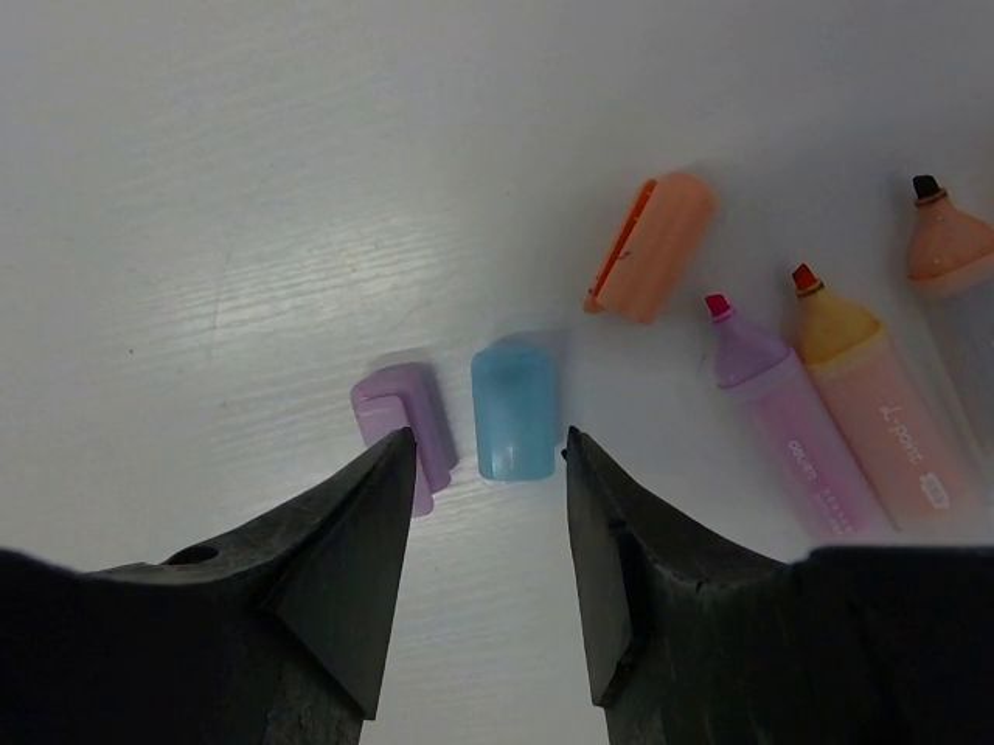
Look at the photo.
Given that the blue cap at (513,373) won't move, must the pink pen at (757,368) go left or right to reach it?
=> Left
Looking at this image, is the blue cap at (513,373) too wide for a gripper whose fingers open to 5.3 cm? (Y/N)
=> N
